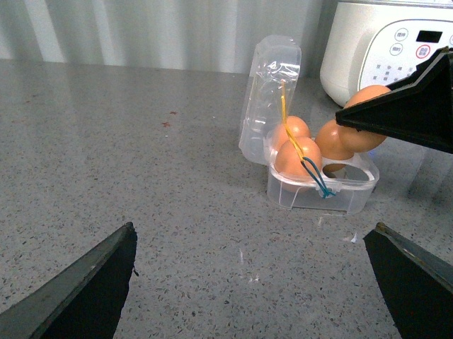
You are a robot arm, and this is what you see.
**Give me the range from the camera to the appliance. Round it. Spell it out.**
Forty centimetres

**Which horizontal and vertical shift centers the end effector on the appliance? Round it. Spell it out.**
Twenty-one centimetres right / four centimetres up

